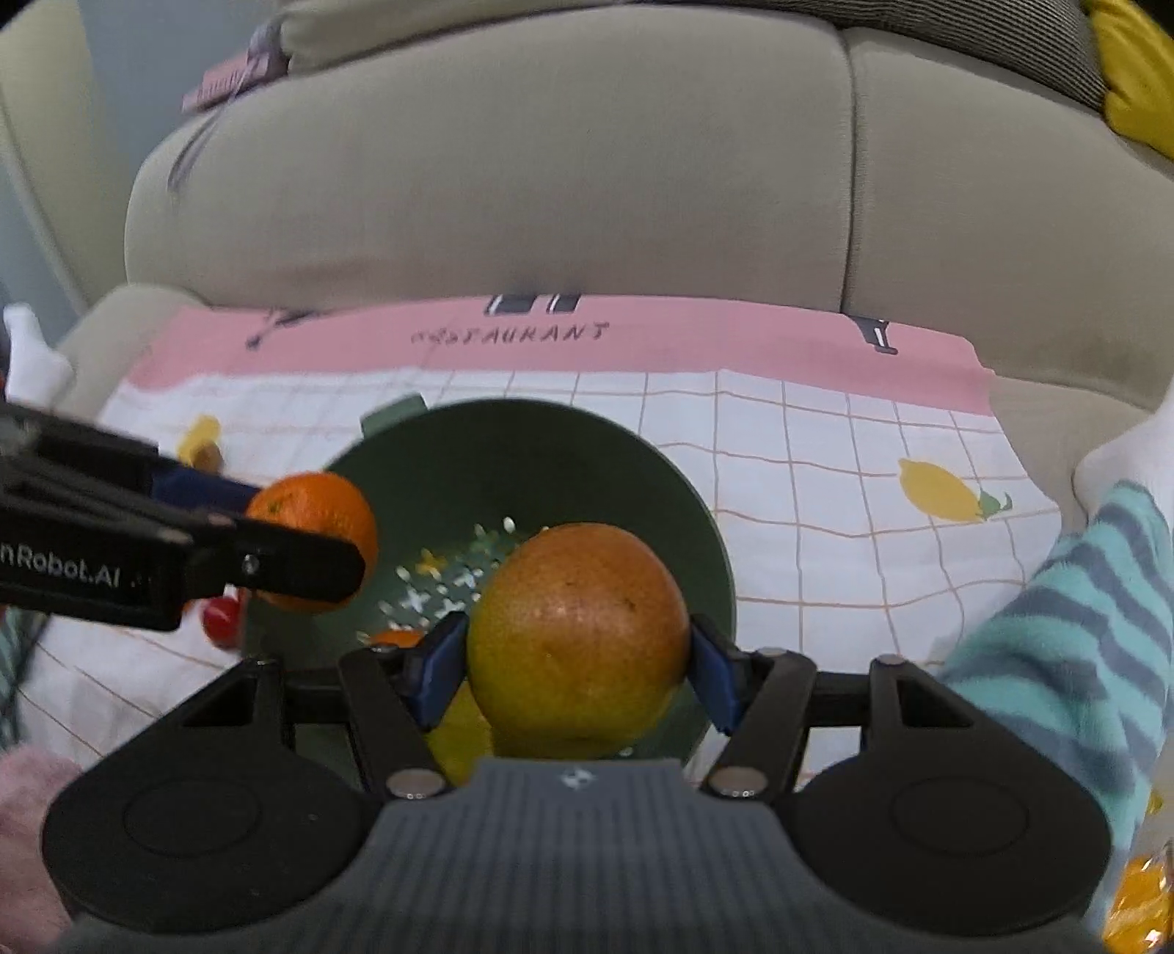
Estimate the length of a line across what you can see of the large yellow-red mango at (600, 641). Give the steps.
Actual size ≈ 5.1 cm
Endpoints: (467, 641), (689, 641)
Size in the image = 689 - 467 = 222 px
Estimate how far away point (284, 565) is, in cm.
11.9
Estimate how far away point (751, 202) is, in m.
0.392
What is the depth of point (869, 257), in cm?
38.6
